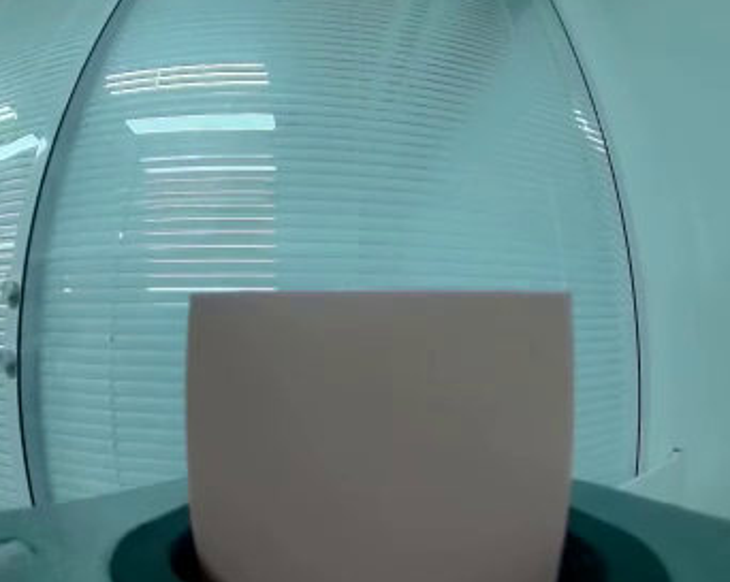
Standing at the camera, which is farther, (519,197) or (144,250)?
(519,197)

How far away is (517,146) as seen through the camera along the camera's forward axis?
0.558m

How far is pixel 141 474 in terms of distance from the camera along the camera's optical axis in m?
0.376

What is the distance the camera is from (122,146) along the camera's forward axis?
45.4 cm

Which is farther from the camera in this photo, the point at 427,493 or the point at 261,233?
the point at 261,233

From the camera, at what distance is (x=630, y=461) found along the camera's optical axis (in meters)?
0.476

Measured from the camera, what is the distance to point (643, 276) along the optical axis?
53.6cm

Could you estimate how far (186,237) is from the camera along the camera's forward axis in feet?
1.474

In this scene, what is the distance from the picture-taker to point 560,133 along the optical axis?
0.583m

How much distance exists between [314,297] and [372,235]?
1.439 ft

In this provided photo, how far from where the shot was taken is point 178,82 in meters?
0.486

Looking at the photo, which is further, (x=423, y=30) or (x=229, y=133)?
(x=423, y=30)

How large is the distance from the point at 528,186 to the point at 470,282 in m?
0.231

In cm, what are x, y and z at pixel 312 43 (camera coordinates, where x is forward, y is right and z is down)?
(53.5, -10.4, -47.2)

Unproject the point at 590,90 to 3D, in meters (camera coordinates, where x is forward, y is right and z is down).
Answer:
(0.616, 0.537, -0.499)

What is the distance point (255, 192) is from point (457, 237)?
1.067 ft

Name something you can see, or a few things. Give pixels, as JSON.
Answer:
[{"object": "folder", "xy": [378, 453]}]

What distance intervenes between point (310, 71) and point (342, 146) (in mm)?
172
